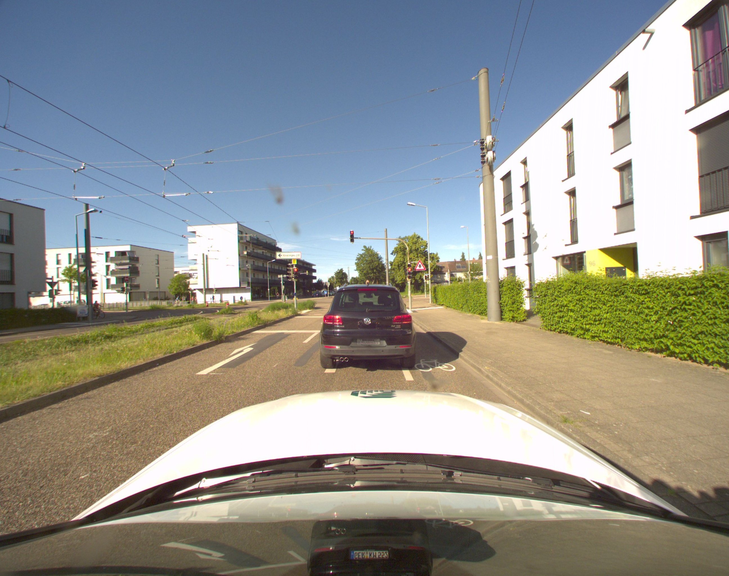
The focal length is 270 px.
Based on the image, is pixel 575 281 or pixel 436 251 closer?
pixel 575 281

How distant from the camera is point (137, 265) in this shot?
2399 inches

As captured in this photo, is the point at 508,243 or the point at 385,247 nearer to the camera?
the point at 508,243

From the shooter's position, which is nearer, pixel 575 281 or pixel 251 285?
pixel 575 281

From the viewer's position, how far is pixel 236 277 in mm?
56641

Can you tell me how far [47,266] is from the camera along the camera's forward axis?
877 inches

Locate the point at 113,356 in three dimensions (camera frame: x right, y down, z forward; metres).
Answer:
(-6.23, 1.67, 6.62)

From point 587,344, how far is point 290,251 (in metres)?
17.5

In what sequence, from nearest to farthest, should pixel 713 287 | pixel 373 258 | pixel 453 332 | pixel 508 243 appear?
pixel 713 287 < pixel 453 332 < pixel 508 243 < pixel 373 258

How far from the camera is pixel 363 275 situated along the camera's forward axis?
7040 centimetres

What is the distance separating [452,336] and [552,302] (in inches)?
115

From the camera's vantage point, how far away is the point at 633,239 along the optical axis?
29.4 ft

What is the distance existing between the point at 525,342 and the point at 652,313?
7.55 ft

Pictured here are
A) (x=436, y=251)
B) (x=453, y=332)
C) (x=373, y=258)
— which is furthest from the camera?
(x=373, y=258)

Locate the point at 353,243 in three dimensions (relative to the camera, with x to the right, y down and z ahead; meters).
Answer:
(-1.21, -3.06, 19.83)

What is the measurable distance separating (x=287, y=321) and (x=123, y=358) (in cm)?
753

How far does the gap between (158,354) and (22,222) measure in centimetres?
2677

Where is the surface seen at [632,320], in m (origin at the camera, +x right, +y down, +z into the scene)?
(5.33, 0.69, 5.53)

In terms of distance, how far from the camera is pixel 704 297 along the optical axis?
423cm

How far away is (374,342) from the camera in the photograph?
16.4 feet

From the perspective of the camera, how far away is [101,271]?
195 ft

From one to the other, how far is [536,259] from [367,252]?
177ft

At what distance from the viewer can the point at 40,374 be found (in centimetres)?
512
